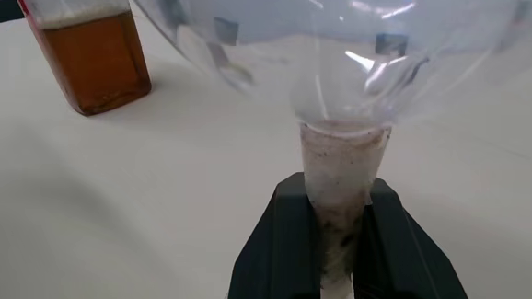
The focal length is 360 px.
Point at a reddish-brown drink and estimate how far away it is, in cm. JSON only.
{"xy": [97, 62], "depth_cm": 25.5}
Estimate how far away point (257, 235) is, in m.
0.07
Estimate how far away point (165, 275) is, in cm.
14.0
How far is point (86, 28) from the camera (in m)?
0.24
